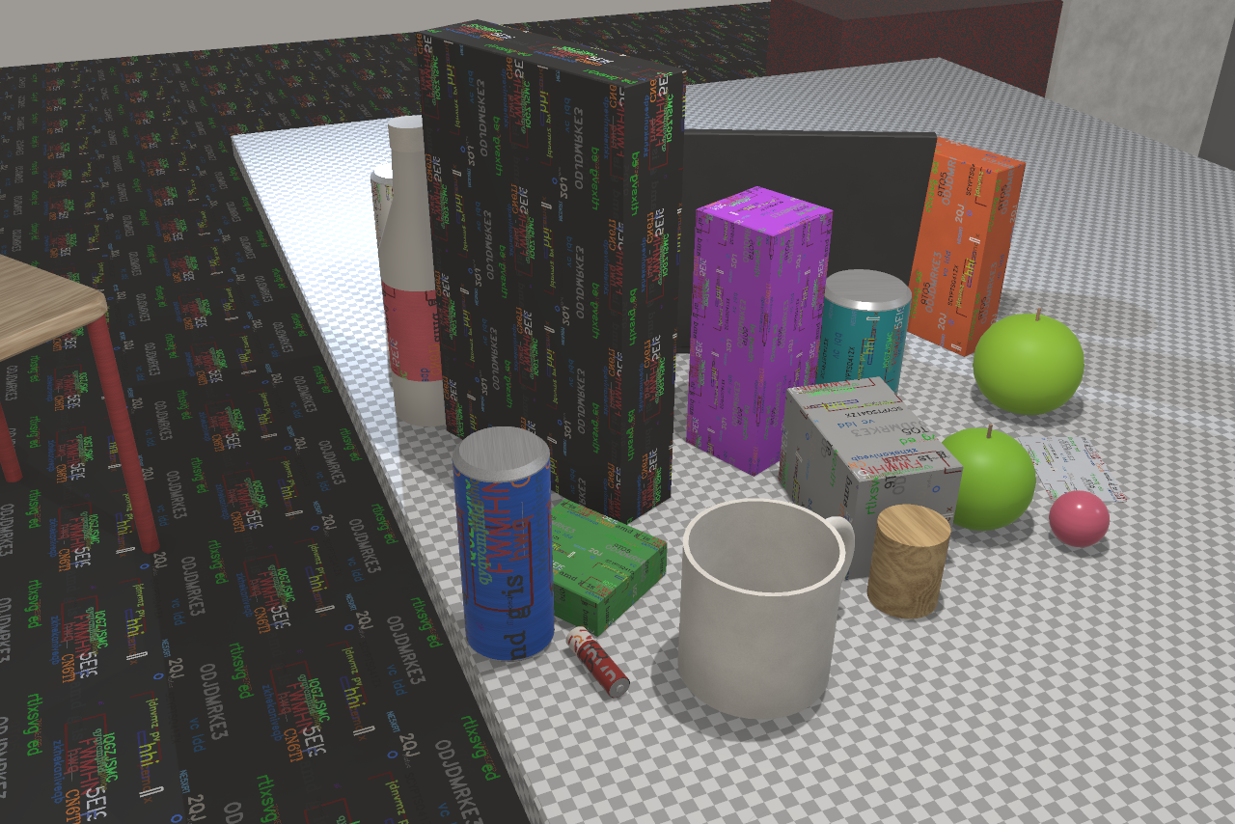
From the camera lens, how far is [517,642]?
0.676 m

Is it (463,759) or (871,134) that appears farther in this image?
(463,759)

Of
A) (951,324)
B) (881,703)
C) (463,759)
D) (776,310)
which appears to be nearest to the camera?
(881,703)

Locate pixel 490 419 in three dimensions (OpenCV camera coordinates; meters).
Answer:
(-0.093, 0.005, 0.860)

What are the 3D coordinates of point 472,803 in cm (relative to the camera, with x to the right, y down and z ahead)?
(-18.7, 50.3, 151.5)

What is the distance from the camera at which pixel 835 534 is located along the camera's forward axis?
0.653 metres

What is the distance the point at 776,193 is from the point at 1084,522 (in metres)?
0.303

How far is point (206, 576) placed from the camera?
190.8 centimetres

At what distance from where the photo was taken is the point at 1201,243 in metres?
1.245

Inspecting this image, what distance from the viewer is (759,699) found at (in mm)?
643

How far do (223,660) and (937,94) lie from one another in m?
1.343

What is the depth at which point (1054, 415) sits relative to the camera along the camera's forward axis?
0.936m

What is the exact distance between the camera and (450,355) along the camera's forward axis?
0.866 metres

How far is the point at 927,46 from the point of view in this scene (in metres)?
2.454

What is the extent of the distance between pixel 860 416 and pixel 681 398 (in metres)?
0.206

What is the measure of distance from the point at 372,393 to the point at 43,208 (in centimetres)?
279.5

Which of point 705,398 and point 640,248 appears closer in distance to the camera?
point 640,248
